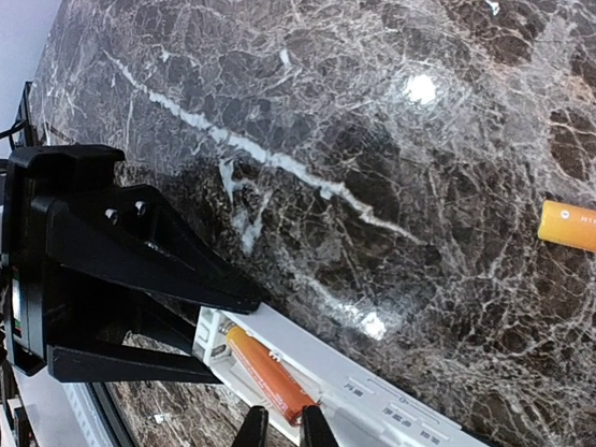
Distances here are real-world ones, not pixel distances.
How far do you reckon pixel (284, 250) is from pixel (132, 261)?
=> 5.6 centimetres
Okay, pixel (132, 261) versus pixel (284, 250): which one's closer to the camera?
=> pixel (132, 261)
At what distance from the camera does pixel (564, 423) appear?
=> 7.7 centimetres
